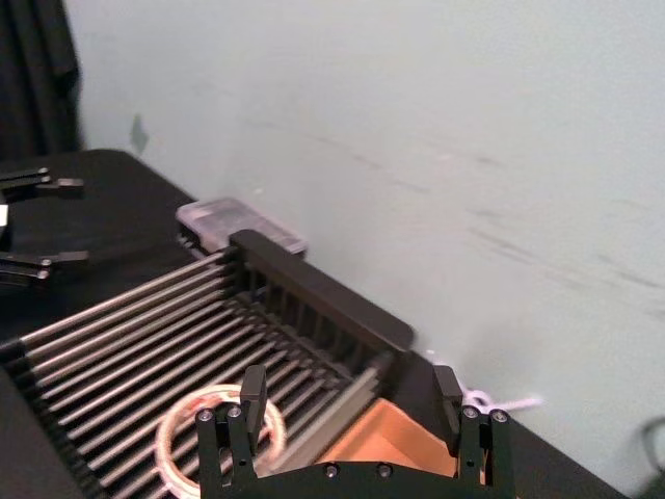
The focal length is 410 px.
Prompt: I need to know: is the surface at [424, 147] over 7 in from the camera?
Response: Yes

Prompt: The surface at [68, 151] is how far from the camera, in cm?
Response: 95.4 cm

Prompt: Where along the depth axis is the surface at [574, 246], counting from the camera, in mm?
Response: 305 mm

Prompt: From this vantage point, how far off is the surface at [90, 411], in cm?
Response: 32.1 cm

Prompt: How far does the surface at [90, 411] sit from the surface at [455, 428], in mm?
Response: 299 mm

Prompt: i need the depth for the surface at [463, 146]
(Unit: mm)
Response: 340 mm

